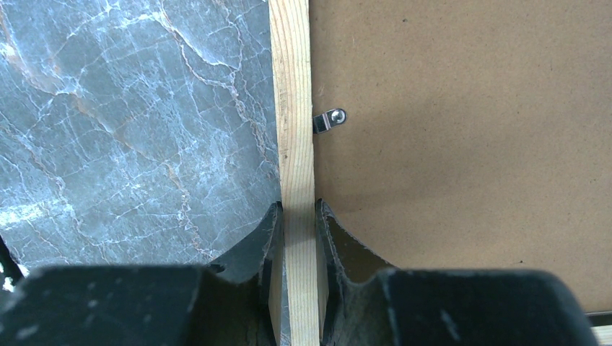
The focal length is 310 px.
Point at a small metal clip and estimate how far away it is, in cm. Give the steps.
Pixel: (332, 118)
Endpoints: (313, 126), (346, 113)
Size in the image = √((346 − 313)² + (126 − 113)²) = 35 px
True size ≈ 1.6 cm
Distance = focal length × true size / size in the image = 310 × 1.6 / 35 = 14.2 cm
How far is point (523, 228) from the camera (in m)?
0.166
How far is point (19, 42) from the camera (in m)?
0.131
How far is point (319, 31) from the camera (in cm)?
12.9
